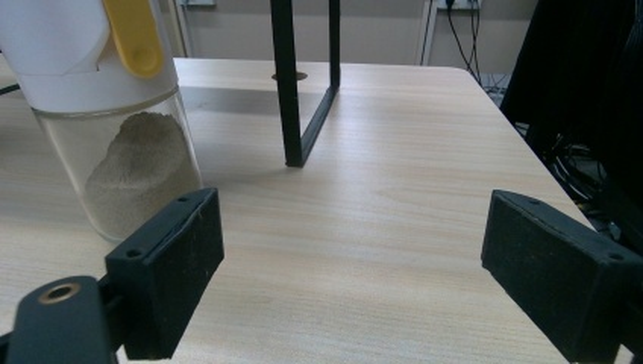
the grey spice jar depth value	0.192 metres.
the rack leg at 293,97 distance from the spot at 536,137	0.939 metres.
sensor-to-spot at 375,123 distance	0.420 metres.
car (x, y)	Not in the image.
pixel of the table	395,211
